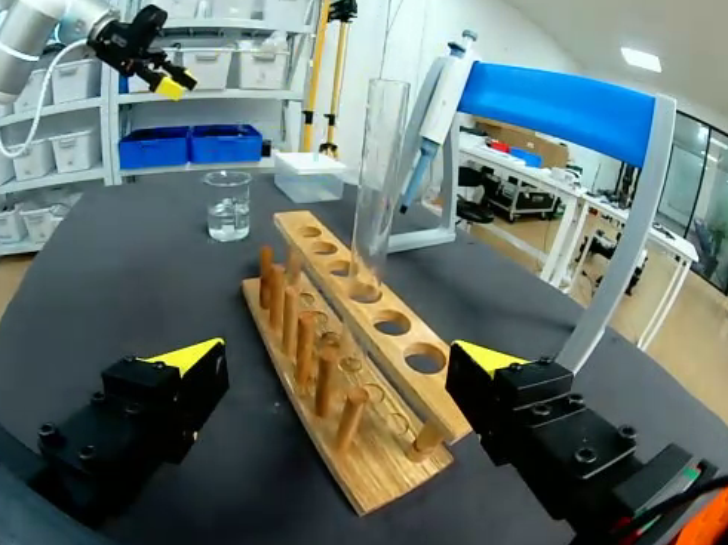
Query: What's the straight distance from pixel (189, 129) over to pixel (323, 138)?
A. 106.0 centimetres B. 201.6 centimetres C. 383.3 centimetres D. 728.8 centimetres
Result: A
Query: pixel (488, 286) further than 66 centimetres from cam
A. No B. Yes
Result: A
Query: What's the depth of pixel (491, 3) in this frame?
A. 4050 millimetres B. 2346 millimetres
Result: B
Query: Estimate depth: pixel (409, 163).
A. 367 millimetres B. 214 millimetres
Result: A
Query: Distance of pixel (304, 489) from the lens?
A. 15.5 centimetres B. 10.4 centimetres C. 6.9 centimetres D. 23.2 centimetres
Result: A
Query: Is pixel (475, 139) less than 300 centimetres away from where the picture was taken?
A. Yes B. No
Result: A
